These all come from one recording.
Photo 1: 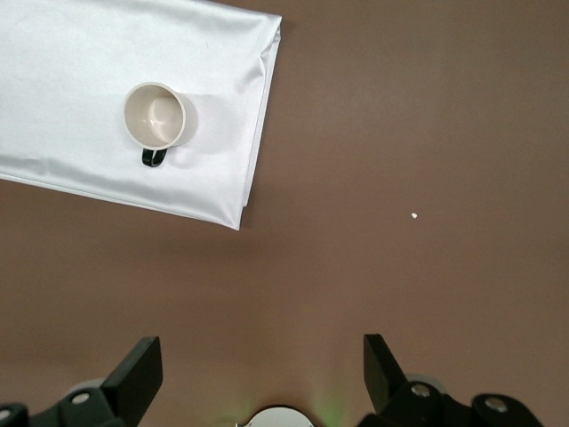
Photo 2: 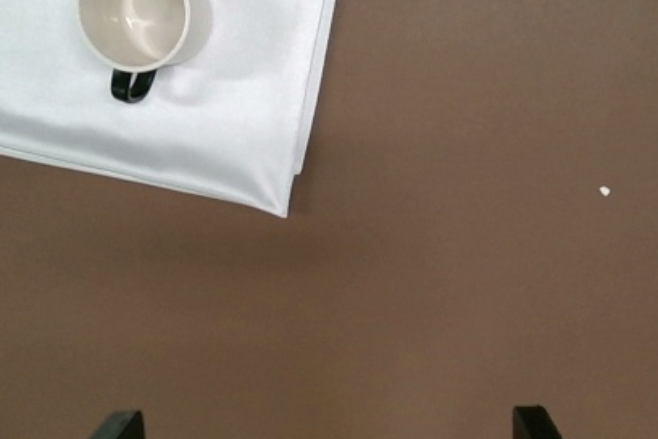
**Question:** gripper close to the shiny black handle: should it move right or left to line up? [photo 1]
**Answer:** left

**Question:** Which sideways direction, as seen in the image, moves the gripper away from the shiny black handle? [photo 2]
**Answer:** right

